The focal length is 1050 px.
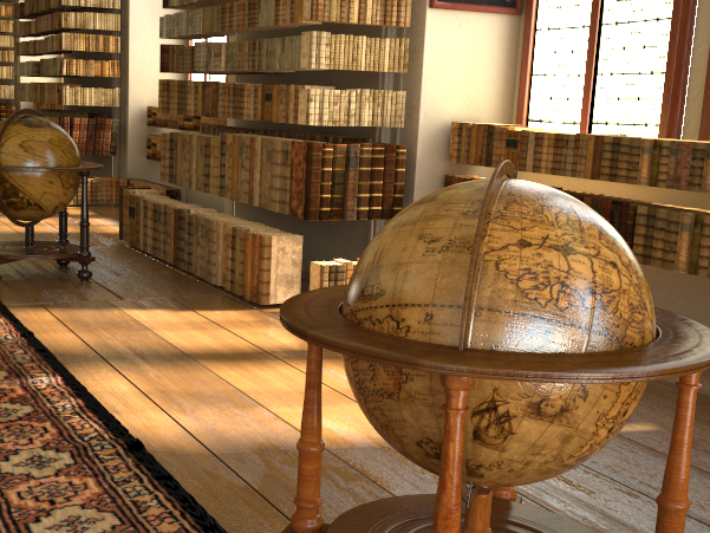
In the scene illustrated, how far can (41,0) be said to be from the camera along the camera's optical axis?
15627 mm

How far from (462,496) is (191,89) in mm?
7825

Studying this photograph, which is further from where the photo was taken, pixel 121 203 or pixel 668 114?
pixel 121 203

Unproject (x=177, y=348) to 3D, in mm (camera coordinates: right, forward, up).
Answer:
(-1143, 6680, -525)

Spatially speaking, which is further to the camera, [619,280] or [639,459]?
[639,459]

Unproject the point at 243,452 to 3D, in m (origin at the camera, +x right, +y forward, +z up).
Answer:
(-0.51, 4.76, -0.85)

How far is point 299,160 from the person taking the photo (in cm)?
811

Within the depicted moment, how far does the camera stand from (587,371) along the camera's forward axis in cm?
256

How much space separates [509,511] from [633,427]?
2126mm

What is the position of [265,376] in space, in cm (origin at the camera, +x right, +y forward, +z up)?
(-53, 613, -65)

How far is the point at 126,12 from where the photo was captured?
15117mm

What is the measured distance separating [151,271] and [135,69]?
645 centimetres

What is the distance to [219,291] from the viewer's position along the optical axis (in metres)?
8.75

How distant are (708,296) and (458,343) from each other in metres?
4.89

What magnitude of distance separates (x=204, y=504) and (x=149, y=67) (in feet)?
39.6

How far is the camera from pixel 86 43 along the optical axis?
14803 millimetres

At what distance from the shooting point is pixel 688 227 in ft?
21.0

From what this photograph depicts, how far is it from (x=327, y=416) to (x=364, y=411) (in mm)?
2363

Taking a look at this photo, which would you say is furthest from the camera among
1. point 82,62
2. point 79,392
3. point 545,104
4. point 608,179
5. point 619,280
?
point 82,62

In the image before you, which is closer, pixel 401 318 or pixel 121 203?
pixel 401 318

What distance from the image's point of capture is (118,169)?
51.6 ft

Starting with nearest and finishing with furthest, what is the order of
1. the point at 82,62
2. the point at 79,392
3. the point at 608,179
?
the point at 79,392 → the point at 608,179 → the point at 82,62

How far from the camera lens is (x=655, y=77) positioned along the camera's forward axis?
7.48 meters
